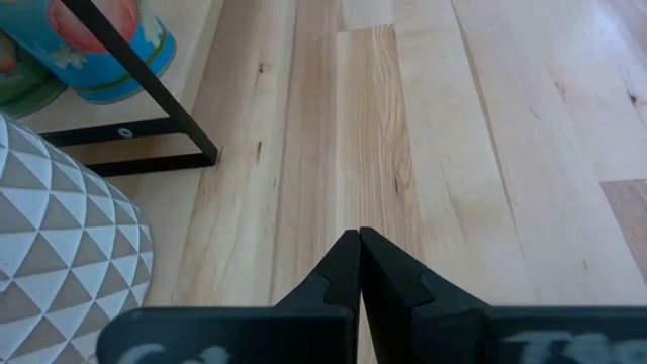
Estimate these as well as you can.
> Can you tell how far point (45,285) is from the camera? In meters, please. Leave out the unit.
0.121
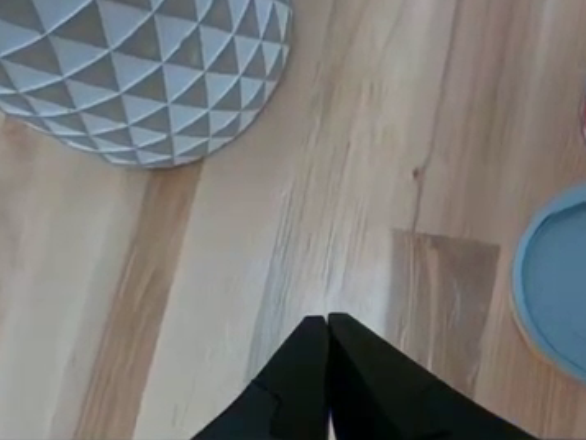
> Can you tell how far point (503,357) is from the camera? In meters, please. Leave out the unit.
0.191
